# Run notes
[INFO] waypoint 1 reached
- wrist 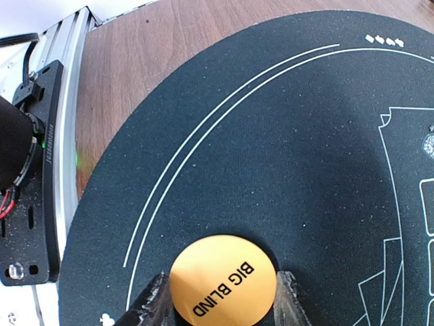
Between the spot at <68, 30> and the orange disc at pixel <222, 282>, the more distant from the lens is the spot at <68, 30>.
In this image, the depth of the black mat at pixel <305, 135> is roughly 11.9cm.
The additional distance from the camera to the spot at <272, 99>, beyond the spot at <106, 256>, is 2.1cm.
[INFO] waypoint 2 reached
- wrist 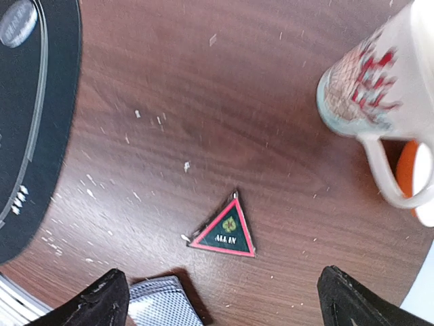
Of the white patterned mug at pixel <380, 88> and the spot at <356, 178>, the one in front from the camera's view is the white patterned mug at pixel <380, 88>.
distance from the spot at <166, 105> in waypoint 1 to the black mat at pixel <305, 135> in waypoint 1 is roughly 8.4cm
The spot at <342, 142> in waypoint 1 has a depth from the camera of 11.5cm.
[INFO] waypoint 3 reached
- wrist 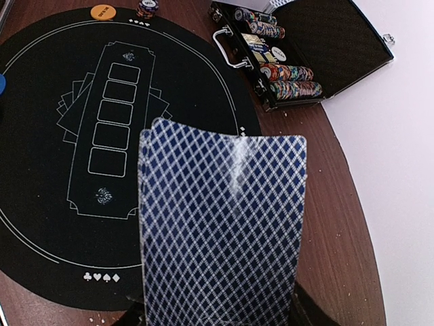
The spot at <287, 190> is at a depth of 7.5cm.
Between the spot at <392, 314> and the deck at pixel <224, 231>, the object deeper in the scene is the spot at <392, 314>.
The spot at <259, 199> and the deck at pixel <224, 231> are 1.5cm apart.
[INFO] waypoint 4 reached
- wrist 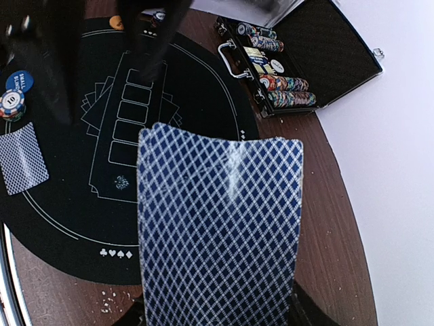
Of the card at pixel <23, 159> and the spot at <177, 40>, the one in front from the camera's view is the card at pixel <23, 159>.
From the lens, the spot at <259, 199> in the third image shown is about 7.5cm away.
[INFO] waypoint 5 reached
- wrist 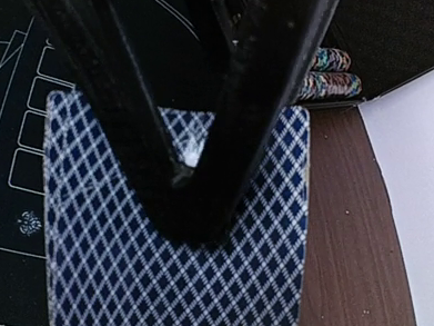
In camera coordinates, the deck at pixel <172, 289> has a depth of 7.0cm.
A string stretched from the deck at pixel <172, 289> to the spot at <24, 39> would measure 31.8cm.
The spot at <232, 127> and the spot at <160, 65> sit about 33.9cm from each other.
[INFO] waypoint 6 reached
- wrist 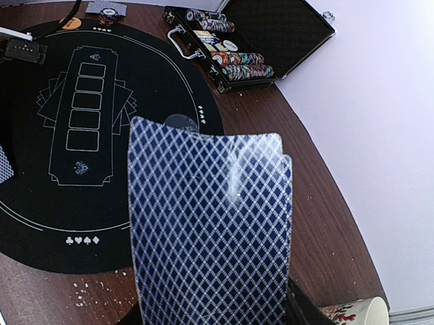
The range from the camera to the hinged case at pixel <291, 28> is 52.0cm.
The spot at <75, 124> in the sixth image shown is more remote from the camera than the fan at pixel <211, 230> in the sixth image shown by 20.6cm.
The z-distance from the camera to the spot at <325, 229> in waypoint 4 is 45.7cm.
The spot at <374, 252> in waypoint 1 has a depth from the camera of 9.2cm.
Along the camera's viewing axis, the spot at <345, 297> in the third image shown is 37.1cm out.
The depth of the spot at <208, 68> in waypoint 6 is 46.8cm.
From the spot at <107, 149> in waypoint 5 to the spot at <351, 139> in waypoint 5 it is 55.5cm.
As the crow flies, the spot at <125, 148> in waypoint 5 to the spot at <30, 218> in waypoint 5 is 23.4cm.
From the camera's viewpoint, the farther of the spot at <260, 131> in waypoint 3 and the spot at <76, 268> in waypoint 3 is the spot at <260, 131> in waypoint 3.
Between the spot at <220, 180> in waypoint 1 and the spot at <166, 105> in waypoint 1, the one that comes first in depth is the spot at <220, 180> in waypoint 1.
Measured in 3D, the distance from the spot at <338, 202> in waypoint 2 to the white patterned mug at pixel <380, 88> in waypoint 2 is 14.2cm.
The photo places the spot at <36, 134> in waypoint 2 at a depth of 19.1cm.
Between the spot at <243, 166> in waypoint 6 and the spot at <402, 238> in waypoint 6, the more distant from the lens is the spot at <402, 238> in waypoint 6.
